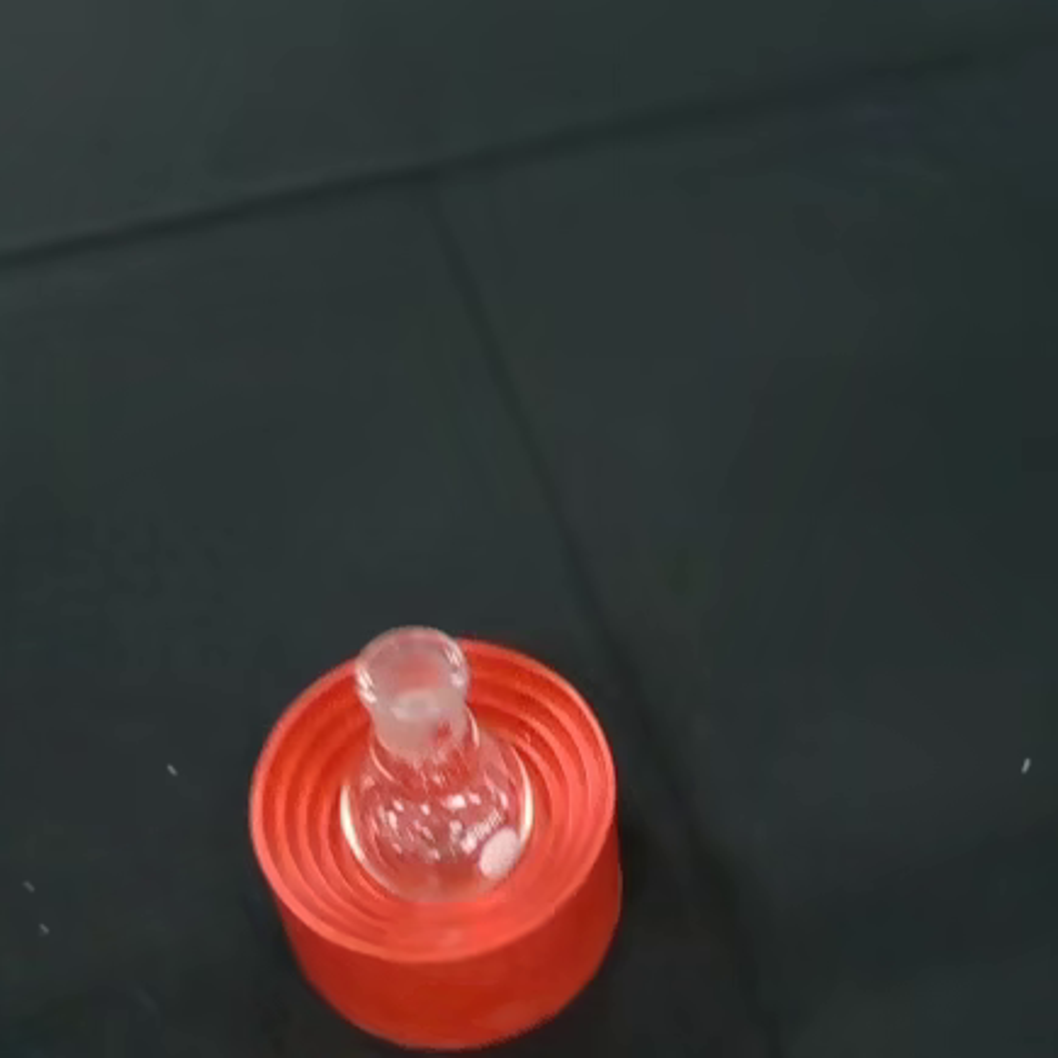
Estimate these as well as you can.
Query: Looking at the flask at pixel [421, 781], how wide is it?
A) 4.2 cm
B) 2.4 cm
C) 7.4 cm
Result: A) 4.2 cm
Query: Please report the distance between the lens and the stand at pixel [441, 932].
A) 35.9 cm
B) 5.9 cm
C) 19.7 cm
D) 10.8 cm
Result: A) 35.9 cm
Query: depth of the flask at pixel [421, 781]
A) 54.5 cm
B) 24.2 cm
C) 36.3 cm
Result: C) 36.3 cm
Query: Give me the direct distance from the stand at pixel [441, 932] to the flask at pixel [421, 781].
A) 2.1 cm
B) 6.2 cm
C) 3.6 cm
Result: C) 3.6 cm
